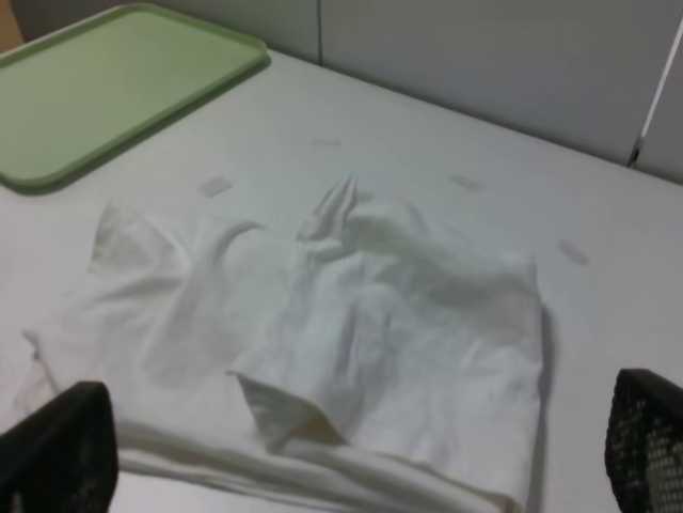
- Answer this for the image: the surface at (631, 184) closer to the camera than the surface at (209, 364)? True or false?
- False
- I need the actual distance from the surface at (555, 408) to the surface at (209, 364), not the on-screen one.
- Roughly 25.1cm
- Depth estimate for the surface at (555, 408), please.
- Roughly 46.3cm
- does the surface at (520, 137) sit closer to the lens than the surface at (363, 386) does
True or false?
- False
